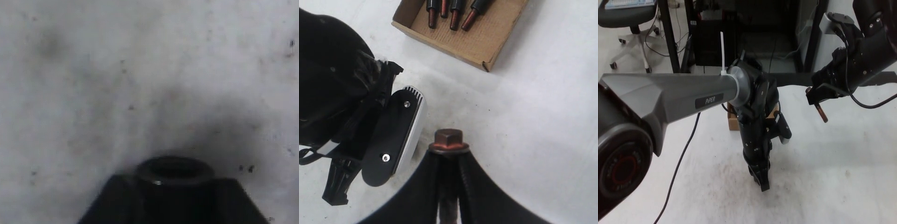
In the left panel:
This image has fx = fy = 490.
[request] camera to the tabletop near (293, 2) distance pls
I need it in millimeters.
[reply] approx. 112 mm
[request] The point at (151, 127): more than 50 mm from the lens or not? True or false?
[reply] true
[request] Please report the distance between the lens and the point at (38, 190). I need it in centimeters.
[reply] approx. 12.0 cm
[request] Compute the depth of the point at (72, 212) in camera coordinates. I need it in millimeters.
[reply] approx. 122 mm
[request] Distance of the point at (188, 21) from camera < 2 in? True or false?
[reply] false
